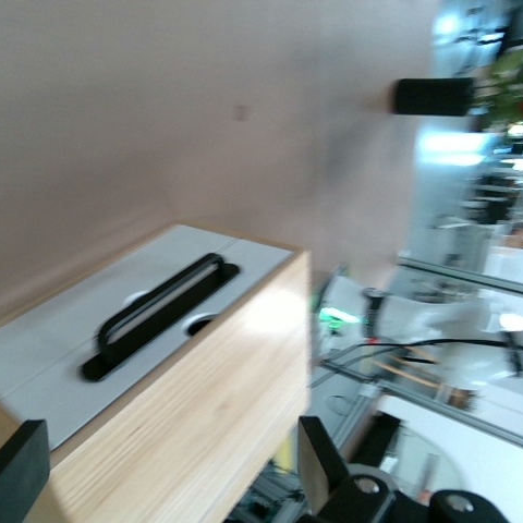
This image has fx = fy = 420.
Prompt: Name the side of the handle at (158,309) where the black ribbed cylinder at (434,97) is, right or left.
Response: right

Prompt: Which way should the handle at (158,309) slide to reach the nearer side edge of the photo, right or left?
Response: left

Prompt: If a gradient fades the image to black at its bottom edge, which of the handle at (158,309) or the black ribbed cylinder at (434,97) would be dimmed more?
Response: the handle

